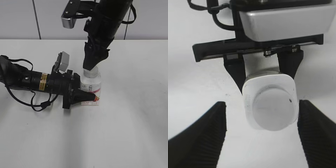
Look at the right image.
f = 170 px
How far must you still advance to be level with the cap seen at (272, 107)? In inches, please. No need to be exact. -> 1 in
